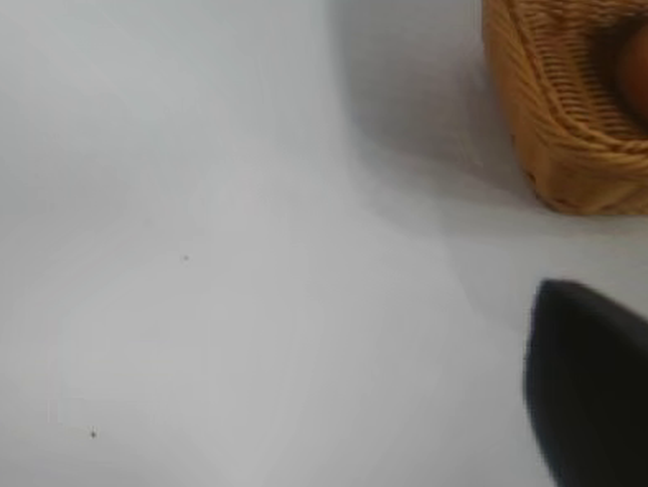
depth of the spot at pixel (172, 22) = 519 millimetres
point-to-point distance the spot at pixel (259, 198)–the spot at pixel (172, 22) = 146 millimetres
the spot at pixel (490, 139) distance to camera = 495 millimetres
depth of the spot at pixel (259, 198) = 453 millimetres
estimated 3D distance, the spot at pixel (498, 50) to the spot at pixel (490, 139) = 61 millimetres
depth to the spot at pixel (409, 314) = 426 millimetres
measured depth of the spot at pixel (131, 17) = 518 millimetres
